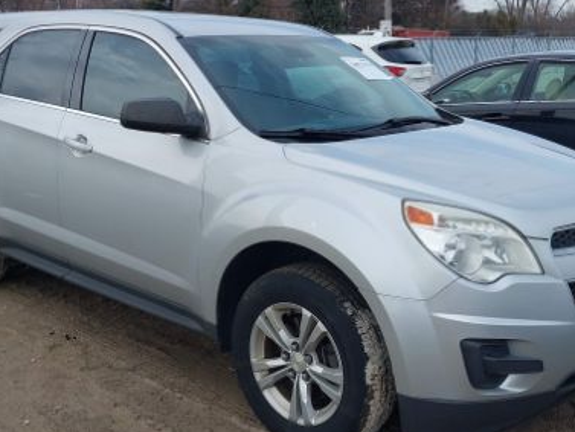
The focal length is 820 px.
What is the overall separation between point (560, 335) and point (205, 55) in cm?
207

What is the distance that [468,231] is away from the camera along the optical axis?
293 centimetres

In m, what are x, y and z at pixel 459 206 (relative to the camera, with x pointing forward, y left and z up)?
(2.97, -0.63, 0.03)

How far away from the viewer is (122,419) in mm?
3740

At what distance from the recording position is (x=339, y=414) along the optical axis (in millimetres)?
3177

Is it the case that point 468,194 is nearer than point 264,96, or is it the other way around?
point 468,194

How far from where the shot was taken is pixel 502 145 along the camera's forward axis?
3803 millimetres

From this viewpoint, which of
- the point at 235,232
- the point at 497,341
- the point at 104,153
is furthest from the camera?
the point at 104,153

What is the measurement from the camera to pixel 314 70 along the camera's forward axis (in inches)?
166

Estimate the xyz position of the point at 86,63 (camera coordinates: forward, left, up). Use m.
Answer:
(4.39, 1.07, 0.81)

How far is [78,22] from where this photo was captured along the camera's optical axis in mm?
4560

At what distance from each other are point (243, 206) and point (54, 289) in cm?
254

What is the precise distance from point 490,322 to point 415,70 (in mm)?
11801

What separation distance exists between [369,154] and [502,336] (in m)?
0.95

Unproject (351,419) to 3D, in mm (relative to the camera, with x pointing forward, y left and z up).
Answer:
(3127, -245, -773)

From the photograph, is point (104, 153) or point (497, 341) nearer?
point (497, 341)

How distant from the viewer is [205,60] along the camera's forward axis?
3.88m

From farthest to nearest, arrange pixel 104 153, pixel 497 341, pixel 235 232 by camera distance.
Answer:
pixel 104 153, pixel 235 232, pixel 497 341

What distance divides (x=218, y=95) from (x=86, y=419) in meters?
1.58

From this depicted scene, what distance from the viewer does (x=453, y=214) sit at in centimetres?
295

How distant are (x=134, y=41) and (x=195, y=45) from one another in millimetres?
380

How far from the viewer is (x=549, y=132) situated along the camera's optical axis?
748 cm

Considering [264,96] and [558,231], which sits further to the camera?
[264,96]
